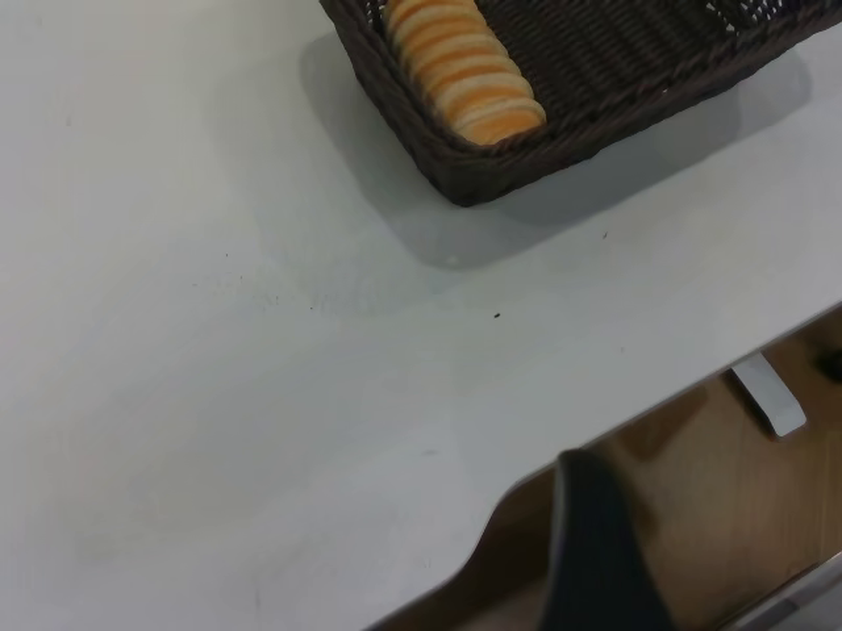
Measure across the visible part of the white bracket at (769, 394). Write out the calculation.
Real span ≈ 6.2 cm
Endpoints: (755, 405), (784, 384)
Apparent span = √((784 - 755)² + (405 - 384)²) = 36 px
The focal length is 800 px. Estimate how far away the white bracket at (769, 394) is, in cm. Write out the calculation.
Depth = focal length · real span / apparent span = 800 · 6.2 / 36 = 137.8 cm
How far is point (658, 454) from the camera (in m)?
1.320
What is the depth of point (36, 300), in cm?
45.9
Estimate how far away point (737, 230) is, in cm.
49.9
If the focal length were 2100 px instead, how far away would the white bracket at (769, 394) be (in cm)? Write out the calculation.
Depth = focal length · real span / apparent span = 2100 · 6.2 / 36 = 361.7 cm
